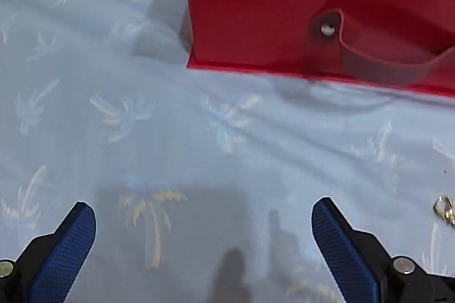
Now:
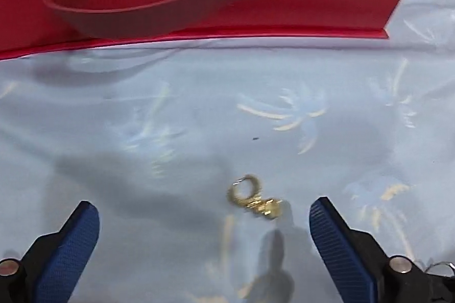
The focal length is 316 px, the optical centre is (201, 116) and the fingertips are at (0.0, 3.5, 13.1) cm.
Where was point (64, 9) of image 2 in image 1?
[356, 52]
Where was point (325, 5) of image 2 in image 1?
out of view
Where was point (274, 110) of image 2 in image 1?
[453, 153]
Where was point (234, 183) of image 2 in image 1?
[437, 200]
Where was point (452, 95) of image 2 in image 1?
out of view
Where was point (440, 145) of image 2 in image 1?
out of view
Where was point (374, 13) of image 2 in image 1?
out of view
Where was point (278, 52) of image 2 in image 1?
[450, 109]
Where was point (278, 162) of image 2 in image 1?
out of view
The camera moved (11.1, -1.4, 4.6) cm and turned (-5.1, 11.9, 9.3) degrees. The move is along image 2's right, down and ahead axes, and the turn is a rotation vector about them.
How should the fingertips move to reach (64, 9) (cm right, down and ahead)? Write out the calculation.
Match in image 1: (356, 52)
Lens distortion: too large to triangulate
Depth ~ 13.2 cm
Right of the camera ~ -6.4 cm
Down from the camera ~ -5.0 cm
Offset = (right, down, depth) - fingertips = (-6.4, -5.0, 13.2) - (0.0, 3.5, 13.1) = (-6.4, -8.5, 0.1) cm
Between the fingers? no
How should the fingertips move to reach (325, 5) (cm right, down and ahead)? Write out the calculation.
Match in image 1: out of view, so can't triangulate
Depth ~ 18.8 cm
Right of the camera ~ 8.2 cm
Down from the camera ~ -7.3 cm
Offset = (right, down, depth) - fingertips = (8.2, -7.3, 18.8) - (0.0, 3.5, 13.1) = (8.2, -10.8, 5.7) cm
Between the fingers? no
